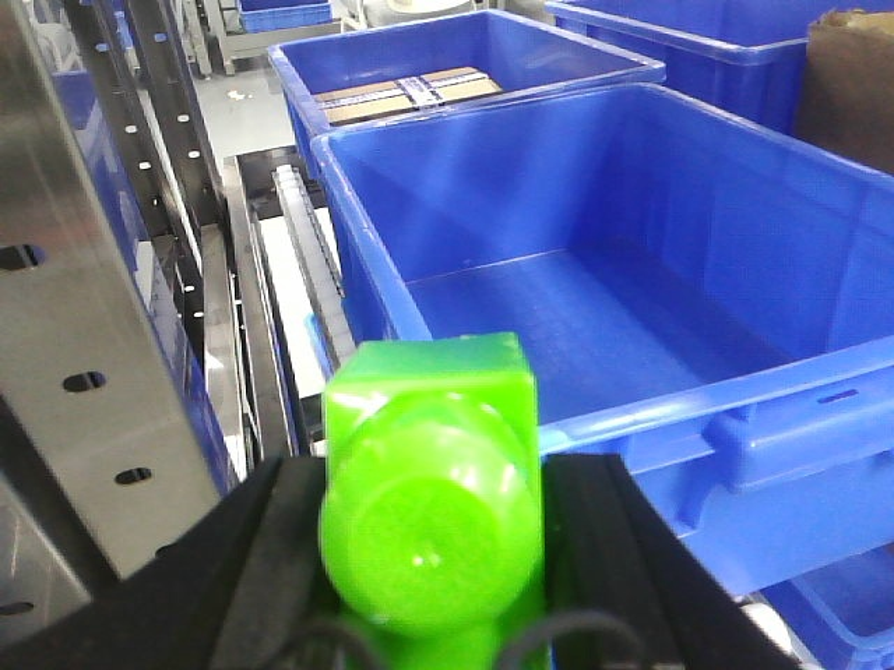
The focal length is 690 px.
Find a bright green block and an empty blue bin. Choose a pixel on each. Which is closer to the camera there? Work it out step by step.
Bright green block: pixel (429, 504), depth ~ 8.4 cm
Empty blue bin: pixel (588, 302), depth ~ 61.1 cm
Comparison: 8.4 < 61.1
Closer to the camera: bright green block
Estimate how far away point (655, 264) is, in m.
0.650
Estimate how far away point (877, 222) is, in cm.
42.1
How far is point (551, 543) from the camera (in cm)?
9.6
